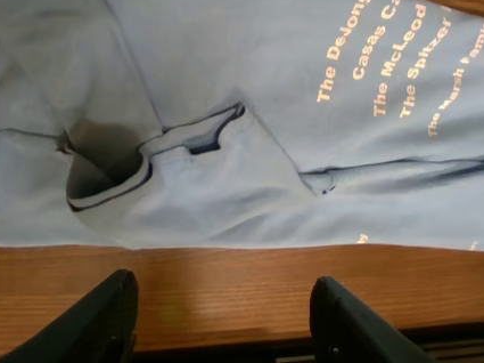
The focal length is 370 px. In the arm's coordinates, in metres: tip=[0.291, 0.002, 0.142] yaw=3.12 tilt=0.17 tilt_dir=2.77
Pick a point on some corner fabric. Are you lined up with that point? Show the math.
Corner fabric: at (194, 99)
Going straight down, the gripper lands at: (187, 93)
Offset right in the image ≈ 0.004 m
Offset up in the image ≈ -0.005 m
Image right, in the arm's axes = (cos(yaw), sin(yaw)) = (cos(3.12), sin(3.12)) = (-1.000, 0.022)
Image up, in the arm's axes = (-sin(yaw), cos(yaw)) = (-0.022, -1.000)
Move = offset right × image right + offset up × image up = 0.004 × (-1.000, 0.022) + (-0.005) × (-0.022, -1.000) = (-0.004, 0.005) m
Goal = tip + move = (0.291, 0.002) + (-0.004, 0.005) = (0.287, 0.007) m
Distance to move = √((-0.004)² + 0.005²) = 0.006 m
Lined up (within 0.02 m)? 0.006 < 0.02, so yes
